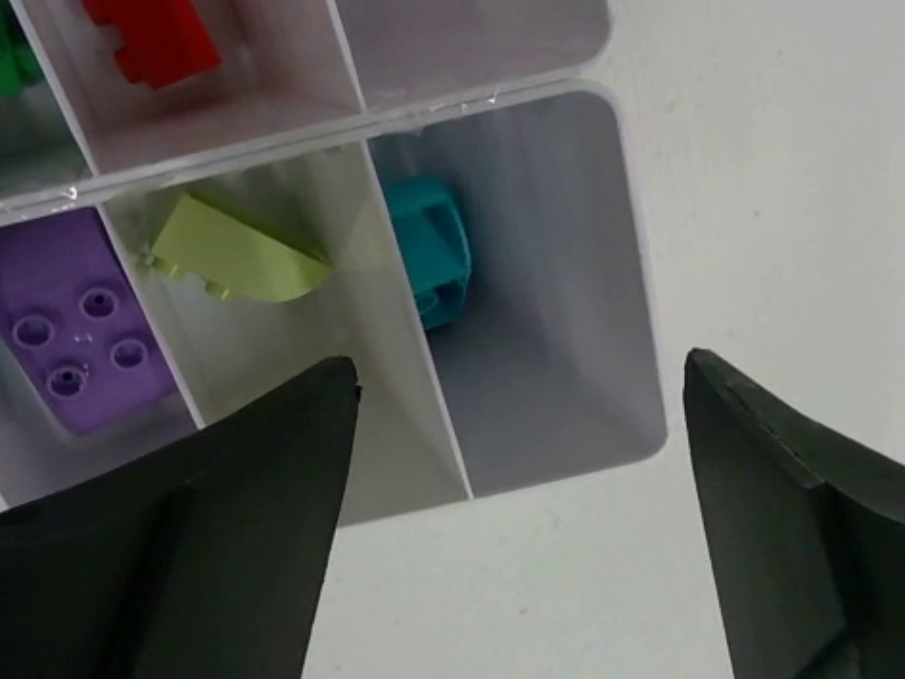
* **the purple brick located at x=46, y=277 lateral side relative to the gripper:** left
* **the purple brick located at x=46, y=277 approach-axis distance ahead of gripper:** 4 cm
